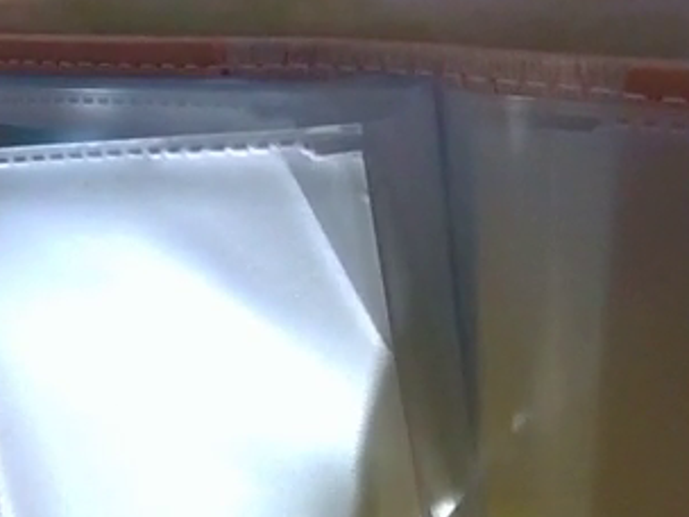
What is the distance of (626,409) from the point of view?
8.7cm

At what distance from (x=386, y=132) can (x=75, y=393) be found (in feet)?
0.181

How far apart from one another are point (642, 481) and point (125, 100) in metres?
0.068

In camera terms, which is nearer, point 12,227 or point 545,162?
point 545,162

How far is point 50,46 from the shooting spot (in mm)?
110

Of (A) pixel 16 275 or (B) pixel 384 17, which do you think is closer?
(B) pixel 384 17

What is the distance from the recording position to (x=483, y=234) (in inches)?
3.48

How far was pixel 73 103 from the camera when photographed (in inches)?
3.93

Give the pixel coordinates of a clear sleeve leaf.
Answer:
(152,370)

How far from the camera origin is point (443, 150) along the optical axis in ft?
0.285

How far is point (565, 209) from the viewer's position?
8.4cm

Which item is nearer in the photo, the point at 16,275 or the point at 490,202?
the point at 490,202

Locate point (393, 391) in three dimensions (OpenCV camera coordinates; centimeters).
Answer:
(0.5, 1.4, 9.1)

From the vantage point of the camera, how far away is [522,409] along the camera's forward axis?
0.093 metres

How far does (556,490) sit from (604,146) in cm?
3.8

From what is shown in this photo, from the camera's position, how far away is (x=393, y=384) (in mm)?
90

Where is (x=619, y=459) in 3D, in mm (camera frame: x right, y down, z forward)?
(28, 20, 90)
